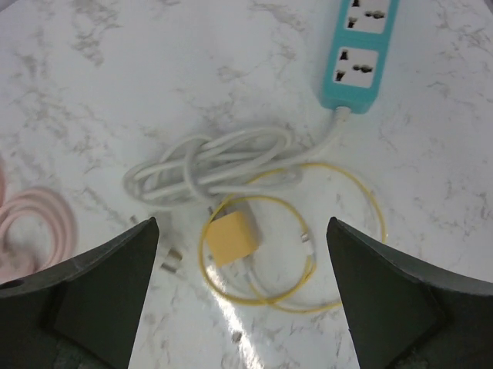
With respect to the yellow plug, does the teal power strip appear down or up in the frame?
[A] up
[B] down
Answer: [A]
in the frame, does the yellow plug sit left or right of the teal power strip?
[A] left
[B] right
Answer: [A]
